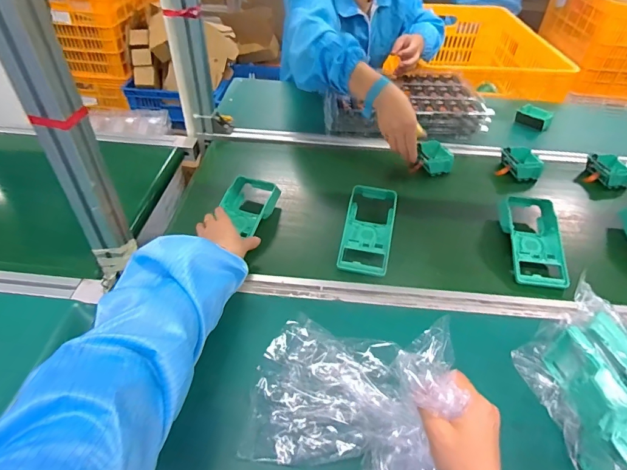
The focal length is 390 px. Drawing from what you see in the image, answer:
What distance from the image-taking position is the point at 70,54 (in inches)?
68.40

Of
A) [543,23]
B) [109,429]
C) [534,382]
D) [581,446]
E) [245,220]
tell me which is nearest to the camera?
[109,429]

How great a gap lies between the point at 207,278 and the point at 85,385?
0.176m

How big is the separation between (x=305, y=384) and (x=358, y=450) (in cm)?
9.0

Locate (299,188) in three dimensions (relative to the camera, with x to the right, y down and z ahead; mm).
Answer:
(-28, -94, 799)

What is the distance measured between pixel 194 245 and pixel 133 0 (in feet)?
6.508

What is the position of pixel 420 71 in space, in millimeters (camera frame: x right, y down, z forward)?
(301, -461, 1116)

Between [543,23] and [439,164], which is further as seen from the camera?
[543,23]

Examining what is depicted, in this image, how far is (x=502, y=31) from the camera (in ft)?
5.394

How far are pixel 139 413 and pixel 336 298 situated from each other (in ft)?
1.088

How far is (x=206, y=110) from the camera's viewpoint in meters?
0.896

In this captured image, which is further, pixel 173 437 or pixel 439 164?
pixel 439 164

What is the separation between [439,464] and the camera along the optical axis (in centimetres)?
35.2

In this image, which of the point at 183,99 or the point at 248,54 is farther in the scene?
the point at 248,54

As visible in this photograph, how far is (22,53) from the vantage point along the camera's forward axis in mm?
394

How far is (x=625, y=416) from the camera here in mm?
403

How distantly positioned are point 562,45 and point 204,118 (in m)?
2.176

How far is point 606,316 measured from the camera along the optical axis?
49.2 centimetres

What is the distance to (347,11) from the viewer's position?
1.022 m

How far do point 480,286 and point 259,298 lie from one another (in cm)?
35.3

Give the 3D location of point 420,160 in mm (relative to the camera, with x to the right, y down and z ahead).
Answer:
(227, -158, 840)

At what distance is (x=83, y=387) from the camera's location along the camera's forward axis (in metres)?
0.286

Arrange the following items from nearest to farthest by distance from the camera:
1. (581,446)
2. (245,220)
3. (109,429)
(109,429), (581,446), (245,220)
